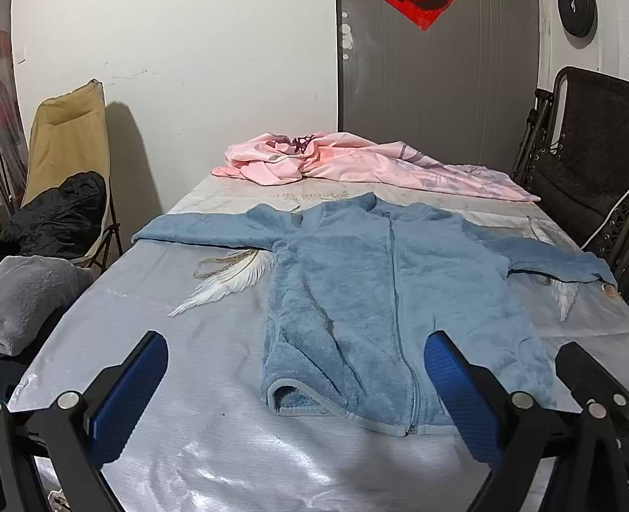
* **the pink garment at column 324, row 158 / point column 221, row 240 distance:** 0.435 m
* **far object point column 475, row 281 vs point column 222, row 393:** Point column 475, row 281
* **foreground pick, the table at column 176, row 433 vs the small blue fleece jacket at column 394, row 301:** The table
